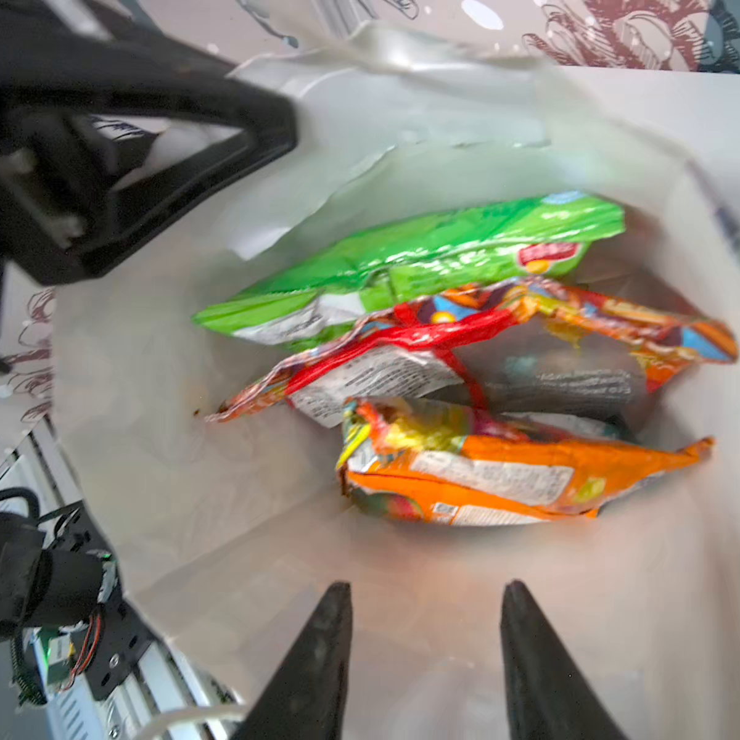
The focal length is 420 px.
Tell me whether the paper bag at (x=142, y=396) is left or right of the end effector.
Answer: left
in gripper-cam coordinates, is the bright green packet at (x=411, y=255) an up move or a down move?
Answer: up
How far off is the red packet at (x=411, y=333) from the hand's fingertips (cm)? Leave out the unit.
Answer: 9.6
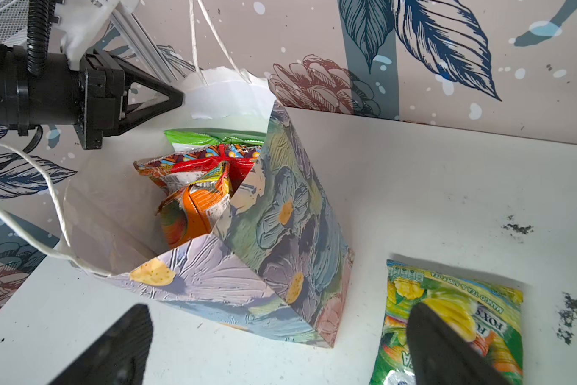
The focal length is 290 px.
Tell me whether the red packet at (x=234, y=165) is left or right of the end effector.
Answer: left
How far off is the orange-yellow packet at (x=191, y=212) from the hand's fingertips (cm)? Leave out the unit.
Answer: 23.0
